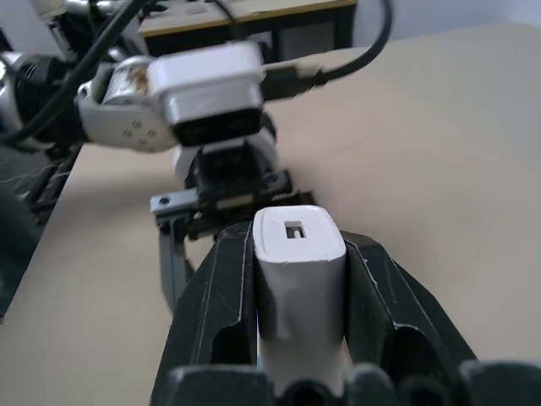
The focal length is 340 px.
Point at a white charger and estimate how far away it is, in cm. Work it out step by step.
Position in the image: (299, 245)
Edge pixels: (260, 300), (343, 300)
Size in pixels = 343 - 260 = 83 px
Physical size ≈ 1.9 cm
Depth = focal length * physical size / size in pixels = 340 * 1.9 / 83 = 7.8 cm
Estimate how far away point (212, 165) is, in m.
0.19
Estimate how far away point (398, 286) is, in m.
0.07
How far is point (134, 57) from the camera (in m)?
0.25
